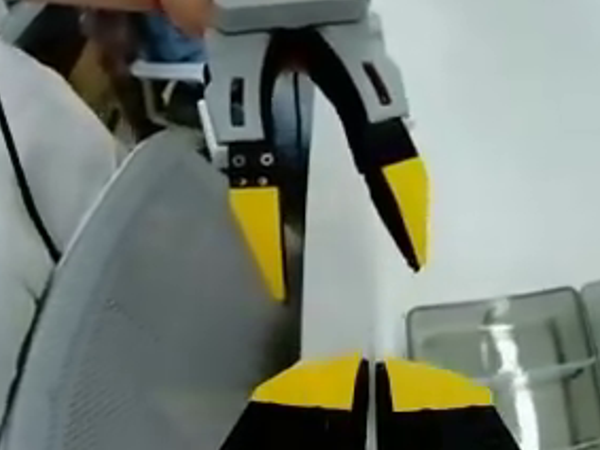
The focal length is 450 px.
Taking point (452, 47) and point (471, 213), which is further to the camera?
point (452, 47)

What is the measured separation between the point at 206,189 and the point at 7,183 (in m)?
0.147

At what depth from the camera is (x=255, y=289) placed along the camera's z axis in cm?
34.3

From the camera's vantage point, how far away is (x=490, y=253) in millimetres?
329

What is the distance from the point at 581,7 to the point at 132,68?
956 millimetres

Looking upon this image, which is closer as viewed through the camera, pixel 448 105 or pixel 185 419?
pixel 185 419

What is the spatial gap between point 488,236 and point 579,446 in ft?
0.596

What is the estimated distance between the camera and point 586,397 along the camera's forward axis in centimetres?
23.1

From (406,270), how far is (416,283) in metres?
0.014

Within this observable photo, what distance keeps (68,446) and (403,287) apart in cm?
26.0

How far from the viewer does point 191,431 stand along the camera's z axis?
10.86 inches

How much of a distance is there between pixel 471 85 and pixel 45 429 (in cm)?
47.7

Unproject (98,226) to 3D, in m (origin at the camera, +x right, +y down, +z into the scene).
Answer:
(-0.122, 0.004, 0.253)

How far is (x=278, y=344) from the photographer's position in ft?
1.137

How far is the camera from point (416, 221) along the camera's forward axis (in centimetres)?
19.5

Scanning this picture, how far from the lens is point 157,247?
284mm

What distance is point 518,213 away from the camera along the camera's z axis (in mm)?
341

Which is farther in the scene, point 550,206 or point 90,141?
point 550,206

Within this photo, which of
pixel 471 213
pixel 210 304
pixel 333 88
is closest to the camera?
pixel 333 88

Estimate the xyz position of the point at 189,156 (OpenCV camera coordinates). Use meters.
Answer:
(-0.078, -0.046, 0.306)

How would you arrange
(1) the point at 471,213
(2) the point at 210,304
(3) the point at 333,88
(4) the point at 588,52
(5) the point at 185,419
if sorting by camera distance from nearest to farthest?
(3) the point at 333,88
(5) the point at 185,419
(2) the point at 210,304
(1) the point at 471,213
(4) the point at 588,52

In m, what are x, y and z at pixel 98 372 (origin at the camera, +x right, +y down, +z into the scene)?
(-0.123, 0.091, 0.242)

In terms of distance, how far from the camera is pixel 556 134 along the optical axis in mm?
372
